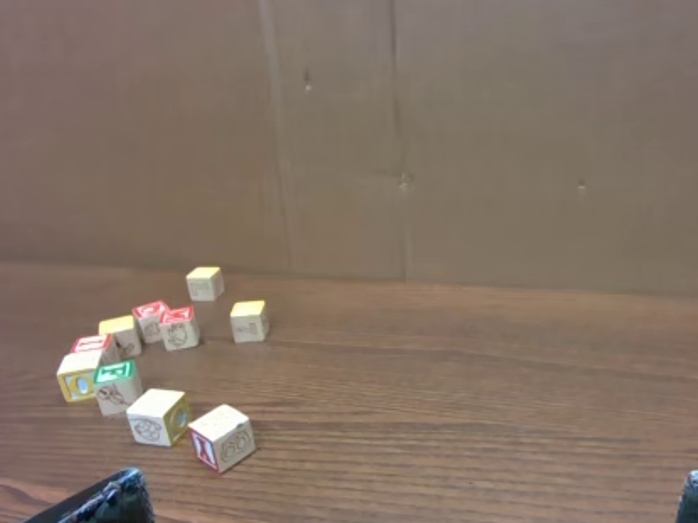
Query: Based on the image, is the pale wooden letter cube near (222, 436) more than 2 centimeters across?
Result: Yes
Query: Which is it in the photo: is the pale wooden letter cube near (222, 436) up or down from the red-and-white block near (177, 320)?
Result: Down
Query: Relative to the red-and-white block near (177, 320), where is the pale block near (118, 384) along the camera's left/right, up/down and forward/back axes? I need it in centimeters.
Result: Left 0.8 centimeters, down 4.7 centimeters and back 9.1 centimeters
